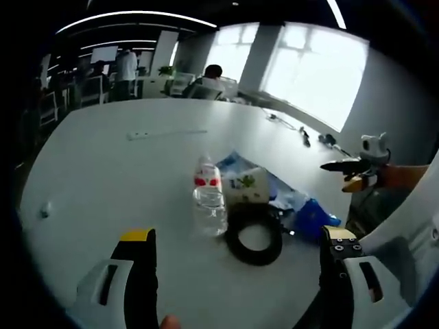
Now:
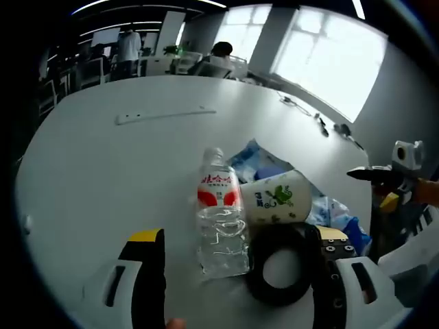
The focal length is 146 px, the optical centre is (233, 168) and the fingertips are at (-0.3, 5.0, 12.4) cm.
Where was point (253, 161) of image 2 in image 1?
[235, 166]
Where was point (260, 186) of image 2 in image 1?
[234, 176]
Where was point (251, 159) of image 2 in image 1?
[233, 165]
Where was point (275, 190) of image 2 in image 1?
[243, 178]
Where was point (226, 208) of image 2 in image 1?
[211, 186]
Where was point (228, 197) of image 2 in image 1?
[213, 181]
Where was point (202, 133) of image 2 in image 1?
[196, 147]
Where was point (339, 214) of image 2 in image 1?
[300, 199]
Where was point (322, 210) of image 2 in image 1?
[290, 199]
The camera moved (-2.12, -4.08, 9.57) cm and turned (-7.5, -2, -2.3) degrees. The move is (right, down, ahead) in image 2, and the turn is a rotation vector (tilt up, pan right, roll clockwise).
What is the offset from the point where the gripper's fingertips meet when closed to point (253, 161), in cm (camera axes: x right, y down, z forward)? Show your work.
Same point in image 1: (235, 166)
Lens distortion: small
Corrected for the turn = (235, 166) rotated by (7.5, 2, 2.3) degrees = (241, 147)
Parallax in y = 147 − 161 = -14 px
Pixels from centre = 147 − 168 = -21 px
Depth = (focal length × move down − pixels from centre × move ahead) ÷ parallax = (146 × (-4.08) − (-21) × 9.57) ÷ (-14) = (-595.68 − (-200.97)) ÷ (-14) = -394.71 ÷ (-14) = 28.2 cm
Right of the camera ≈ 3.9 cm
Down from the camera ≈ -1.5 cm
From the fingertips = (right, down, depth) − fingertips = (3.9, -1.5, 28.2) − (-0.3, 5.0, 12.4) = (4.2, -6.5, 15.8) cm
Is that point where the fingertips would close? no
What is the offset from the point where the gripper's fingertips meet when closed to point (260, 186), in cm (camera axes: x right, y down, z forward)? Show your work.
Same point in image 1: (234, 176)
Lens distortion: small
Corrected for the turn = (234, 176) rotated by (7.5, 2, 2.3) degrees = (239, 157)
Parallax in y = 157 − 186 = -29 px
Pixels from centre = 157 − 168 = -11 px
Depth = (focal length × move down − pixels from centre × move ahead) ÷ parallax = (146 × (-4.08) − (-11) × 9.57) ÷ (-29) = (-595.68 − (-105.27)) ÷ (-29) = -490.41 ÷ (-29) = 16.9 cm
Right of the camera = (x − centre x) × depth ÷ focal length = (260 − 233) × 16.9 ÷ 146 = 3.1 cm
Down from the camera = (y − centre y) × depth ÷ focal length = (186 − 168) × 16.9 ÷ 146 = 2.1 cm
From the fingertips = (right, down, depth) − fingertips = (3.1, 2.1, 16.9) − (-0.3, 5.0, 12.4) = (3.4, -2.9, 4.5) cm
Is that point where the fingertips would close? no
